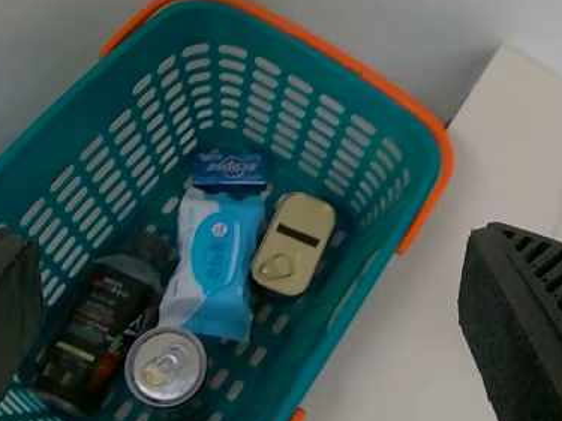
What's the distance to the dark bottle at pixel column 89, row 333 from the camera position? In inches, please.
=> Close to 19 inches.
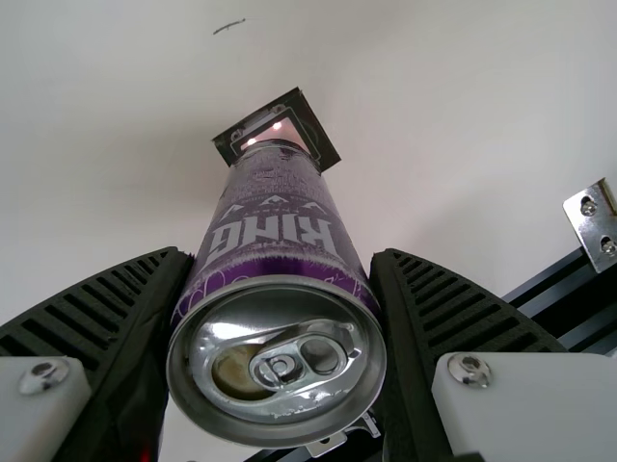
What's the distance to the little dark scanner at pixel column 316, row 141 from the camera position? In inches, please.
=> Close to 11 inches.
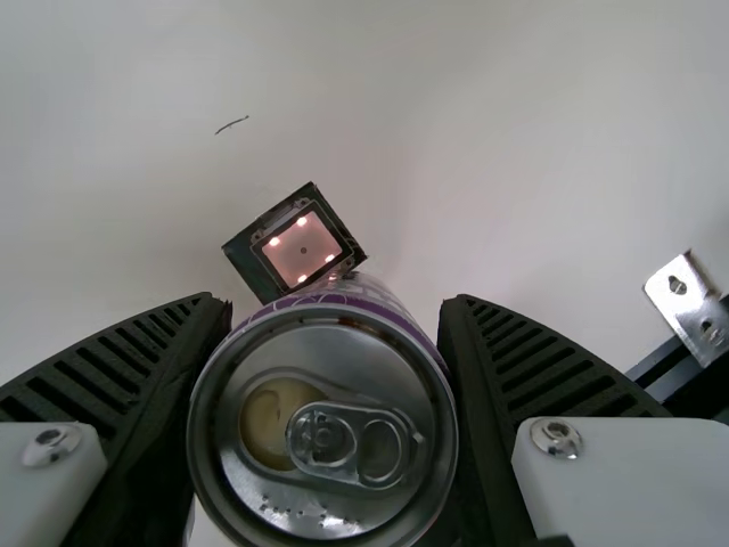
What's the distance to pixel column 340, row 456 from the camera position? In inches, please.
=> Close to 4 inches.
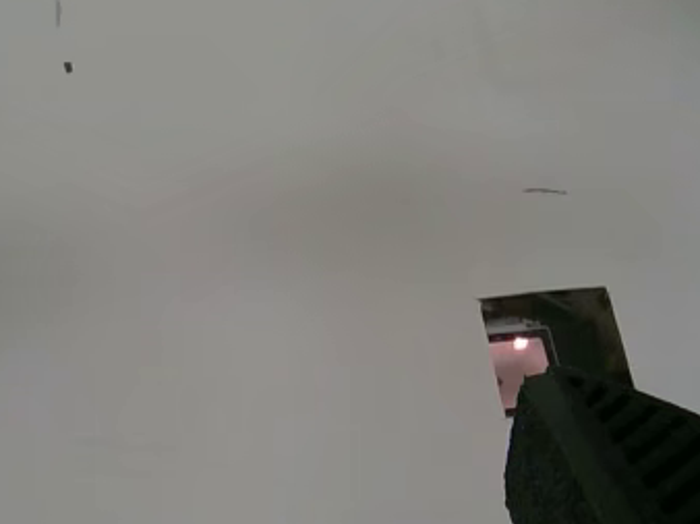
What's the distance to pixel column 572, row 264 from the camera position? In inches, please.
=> Close to 17 inches.
